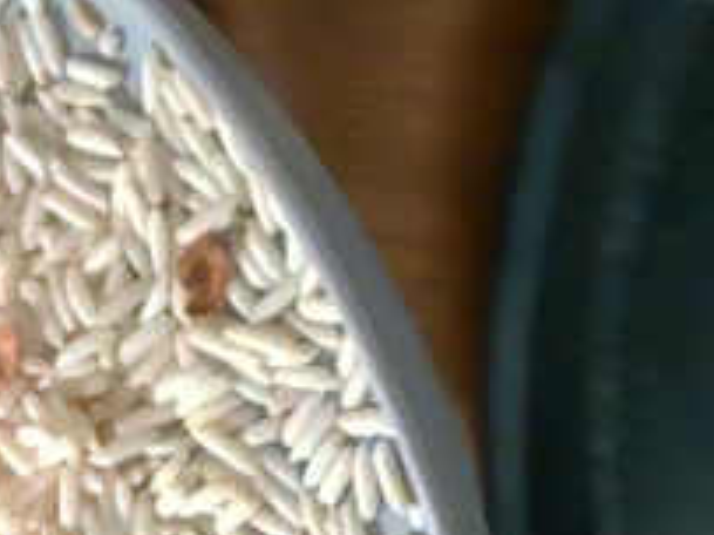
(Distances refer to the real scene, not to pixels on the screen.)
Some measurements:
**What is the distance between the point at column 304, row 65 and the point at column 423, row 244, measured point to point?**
It's about 4.2 centimetres.

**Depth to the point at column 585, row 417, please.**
Maybe 19.7 centimetres.

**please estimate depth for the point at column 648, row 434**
The point at column 648, row 434 sits about 19.3 centimetres away.

